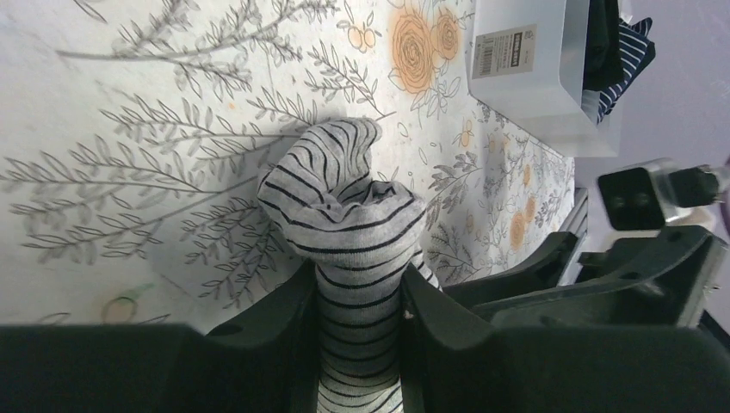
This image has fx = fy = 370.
The point at (x=679, y=80) sits eighteen inches from the camera.
The depth of the point at (x=220, y=285) is five inches.
Looking through the camera, the point at (x=85, y=262) is about four inches away.
Along the optical axis, the point at (x=589, y=62) is offset behind the point at (x=94, y=62) by eight inches.
Along the camera's viewing axis, the point at (x=422, y=21) is eight inches out.
The point at (x=590, y=212) lies at roughly twenty-four inches from the camera.
